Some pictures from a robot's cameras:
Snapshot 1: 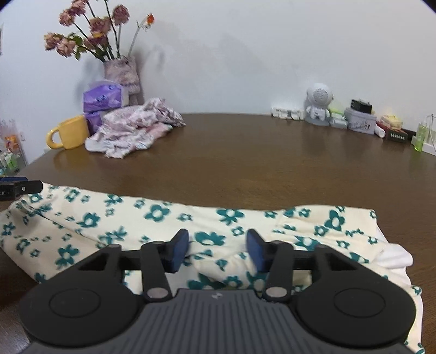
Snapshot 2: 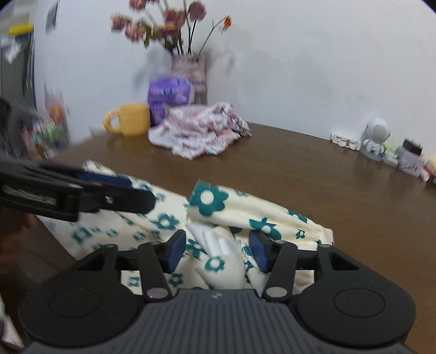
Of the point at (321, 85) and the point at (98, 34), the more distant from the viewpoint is the point at (98, 34).
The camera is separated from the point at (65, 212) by 99 millimeters.
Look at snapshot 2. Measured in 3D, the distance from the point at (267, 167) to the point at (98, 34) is 1289 millimeters.
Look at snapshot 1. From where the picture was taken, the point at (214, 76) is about 627 millimeters away.
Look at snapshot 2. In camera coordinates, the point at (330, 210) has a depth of 279 millimeters.
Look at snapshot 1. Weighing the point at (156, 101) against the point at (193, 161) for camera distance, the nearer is the point at (193, 161).
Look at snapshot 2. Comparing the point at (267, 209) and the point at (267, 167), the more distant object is the point at (267, 167).
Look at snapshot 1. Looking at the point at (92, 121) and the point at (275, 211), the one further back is the point at (92, 121).
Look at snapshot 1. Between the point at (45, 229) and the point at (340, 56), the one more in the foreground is the point at (45, 229).
